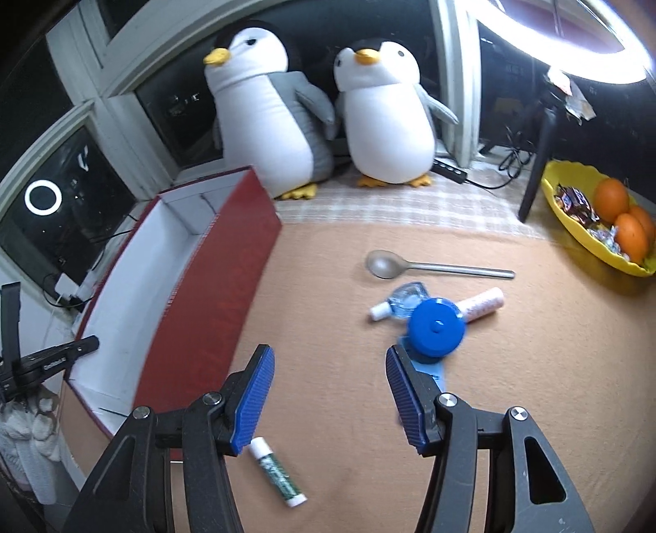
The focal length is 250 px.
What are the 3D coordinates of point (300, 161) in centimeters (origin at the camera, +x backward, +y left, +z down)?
(-32.2, 4.0, -17.3)

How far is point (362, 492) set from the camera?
152mm

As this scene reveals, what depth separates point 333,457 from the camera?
0.573 ft

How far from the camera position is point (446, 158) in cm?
35.0

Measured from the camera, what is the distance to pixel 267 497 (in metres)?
0.161

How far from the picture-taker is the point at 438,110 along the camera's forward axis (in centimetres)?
24.4

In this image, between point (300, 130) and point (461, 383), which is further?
point (300, 130)

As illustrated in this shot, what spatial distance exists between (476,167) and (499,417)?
1.296 feet

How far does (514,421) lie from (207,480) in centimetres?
9.2

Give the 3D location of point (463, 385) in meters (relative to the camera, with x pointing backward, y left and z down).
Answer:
(-0.182, -0.114, 0.085)

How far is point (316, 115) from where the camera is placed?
29.0 cm

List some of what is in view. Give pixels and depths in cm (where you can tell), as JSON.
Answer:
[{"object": "spoon", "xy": [434, 267], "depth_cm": 24.5}, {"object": "green-labelled lip balm", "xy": [276, 471], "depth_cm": 16.4}, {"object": "box", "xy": [229, 287], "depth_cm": 23.8}, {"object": "ring light stand", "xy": [541, 156]}, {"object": "pink tube", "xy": [479, 304], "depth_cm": 19.6}, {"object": "blue round tape measure", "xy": [436, 326], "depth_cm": 19.1}]

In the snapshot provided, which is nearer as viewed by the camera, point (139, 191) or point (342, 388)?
point (342, 388)

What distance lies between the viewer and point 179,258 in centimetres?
36.1

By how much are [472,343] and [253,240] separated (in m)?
0.249

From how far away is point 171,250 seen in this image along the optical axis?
350 millimetres

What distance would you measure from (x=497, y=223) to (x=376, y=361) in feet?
0.747

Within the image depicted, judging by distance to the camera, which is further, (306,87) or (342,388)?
(306,87)
